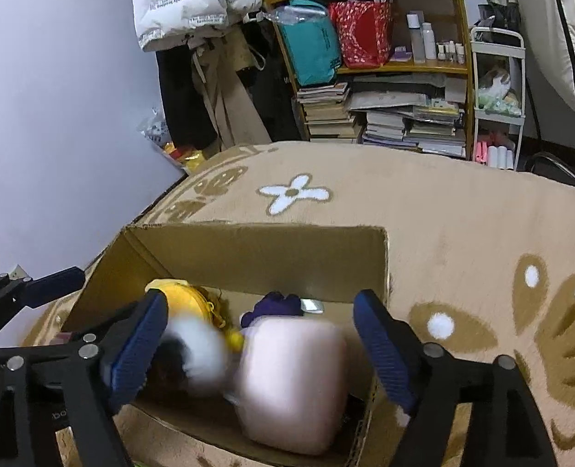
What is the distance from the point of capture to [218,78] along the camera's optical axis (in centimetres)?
95.4

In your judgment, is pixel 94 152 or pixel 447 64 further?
pixel 94 152

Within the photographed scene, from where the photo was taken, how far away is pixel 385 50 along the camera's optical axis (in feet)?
2.574

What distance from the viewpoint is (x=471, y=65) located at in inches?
25.15

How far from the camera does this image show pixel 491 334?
0.637 feet

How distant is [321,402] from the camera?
13.1cm

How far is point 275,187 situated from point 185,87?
2.497 ft

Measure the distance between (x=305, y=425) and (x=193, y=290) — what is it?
168mm

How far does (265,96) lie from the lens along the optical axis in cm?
108.0

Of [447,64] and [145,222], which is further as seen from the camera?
[447,64]

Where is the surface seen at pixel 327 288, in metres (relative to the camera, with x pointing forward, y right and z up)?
(0.241, 0.035, -0.047)

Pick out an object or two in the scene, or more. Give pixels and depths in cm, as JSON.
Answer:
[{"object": "box", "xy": [253, 244], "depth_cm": 21.7}, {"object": "yellow plush", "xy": [188, 298], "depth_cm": 24.6}, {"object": "rug", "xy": [468, 234], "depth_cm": 27.9}, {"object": "blurred pale pink plush", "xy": [294, 380], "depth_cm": 13.3}]

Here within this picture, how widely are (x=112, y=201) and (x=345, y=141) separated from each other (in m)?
1.027

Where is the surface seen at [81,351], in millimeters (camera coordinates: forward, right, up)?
(62, -59, -36)

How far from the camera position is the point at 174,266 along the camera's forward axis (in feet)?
0.939

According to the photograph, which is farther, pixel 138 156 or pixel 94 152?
pixel 138 156

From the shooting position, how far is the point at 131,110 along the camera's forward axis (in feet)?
3.291

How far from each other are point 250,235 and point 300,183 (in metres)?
0.231
